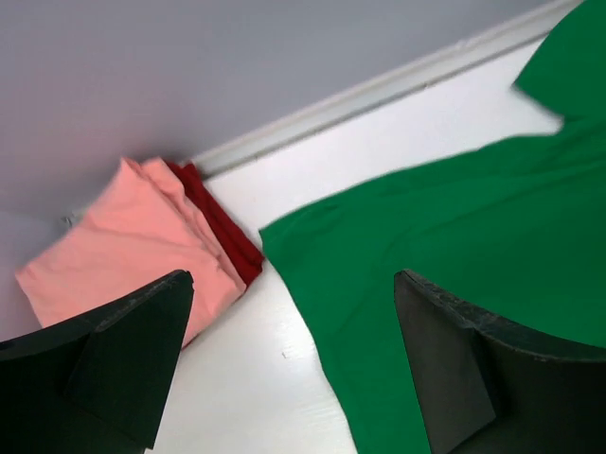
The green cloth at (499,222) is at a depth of 0.388 m.
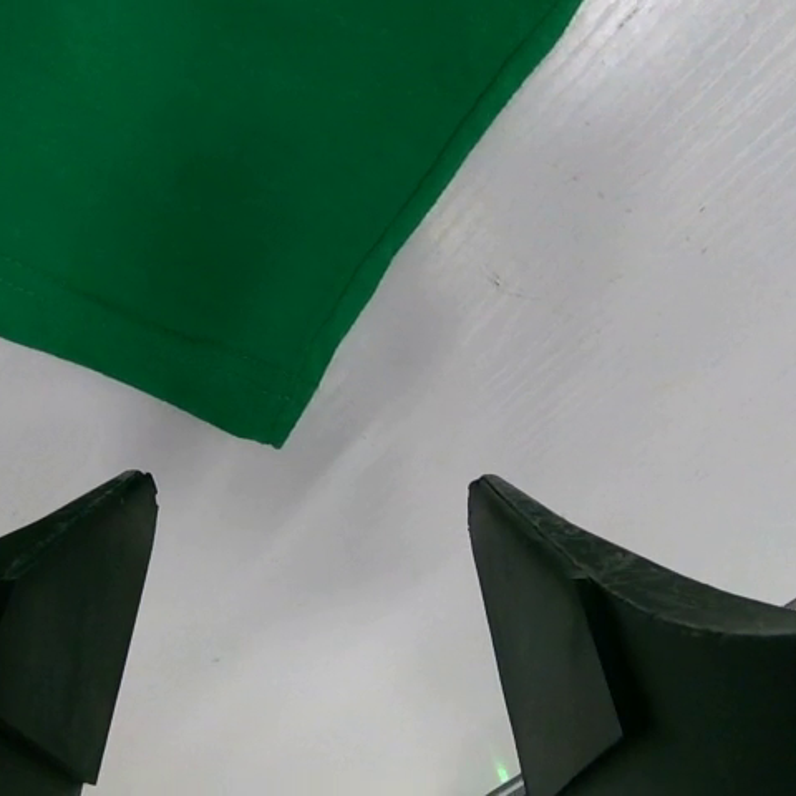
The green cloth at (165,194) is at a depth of 0.149 m.
